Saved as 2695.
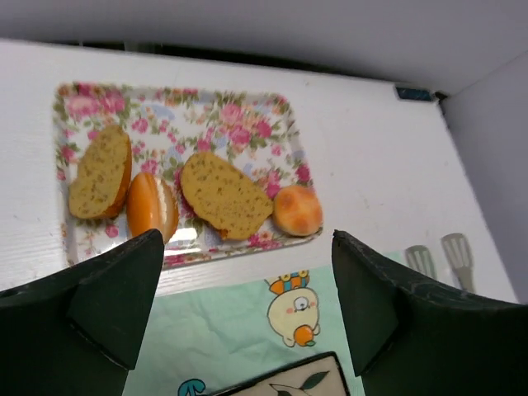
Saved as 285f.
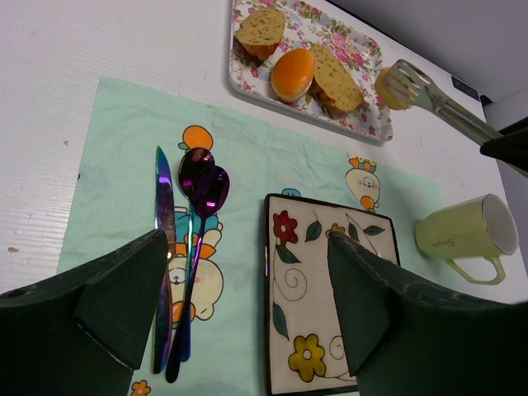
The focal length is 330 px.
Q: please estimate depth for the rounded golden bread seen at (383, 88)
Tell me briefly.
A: 447mm, roughly.
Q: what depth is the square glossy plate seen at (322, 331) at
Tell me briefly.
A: Looks like 363mm.
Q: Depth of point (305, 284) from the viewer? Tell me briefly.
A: Roughly 371mm from the viewpoint.
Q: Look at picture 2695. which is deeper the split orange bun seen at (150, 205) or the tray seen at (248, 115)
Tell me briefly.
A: The tray.
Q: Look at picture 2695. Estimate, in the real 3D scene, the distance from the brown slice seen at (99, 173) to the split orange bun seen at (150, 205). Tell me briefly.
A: About 60mm, straight-line.
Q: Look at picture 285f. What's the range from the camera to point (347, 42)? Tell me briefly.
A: Estimated at 566mm.
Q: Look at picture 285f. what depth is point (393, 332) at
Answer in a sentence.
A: It's about 78mm away.
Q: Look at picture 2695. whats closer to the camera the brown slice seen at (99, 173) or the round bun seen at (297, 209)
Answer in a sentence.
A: The brown slice is closer.
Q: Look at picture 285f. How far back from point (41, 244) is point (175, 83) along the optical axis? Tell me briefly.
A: Something like 108mm.
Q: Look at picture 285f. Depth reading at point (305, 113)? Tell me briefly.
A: 451mm.
